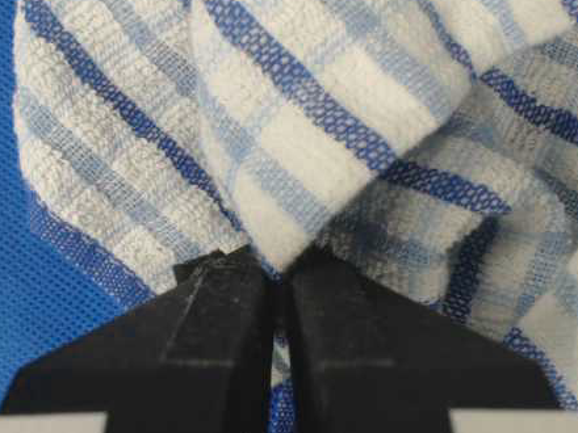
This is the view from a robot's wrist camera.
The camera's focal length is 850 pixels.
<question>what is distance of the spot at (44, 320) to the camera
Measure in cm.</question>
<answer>Roughly 18.3 centimetres.</answer>
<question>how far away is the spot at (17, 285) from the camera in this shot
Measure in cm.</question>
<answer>Roughly 18.4 centimetres.</answer>
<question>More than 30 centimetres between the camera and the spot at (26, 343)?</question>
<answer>Nope.</answer>
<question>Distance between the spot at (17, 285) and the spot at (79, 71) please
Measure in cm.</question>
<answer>Roughly 5.1 centimetres.</answer>
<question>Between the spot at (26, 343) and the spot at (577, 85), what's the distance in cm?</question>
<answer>Roughly 12.5 centimetres.</answer>
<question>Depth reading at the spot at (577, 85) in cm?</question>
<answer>Roughly 16.4 centimetres.</answer>
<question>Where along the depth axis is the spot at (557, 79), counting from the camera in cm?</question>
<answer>Roughly 16.3 centimetres.</answer>
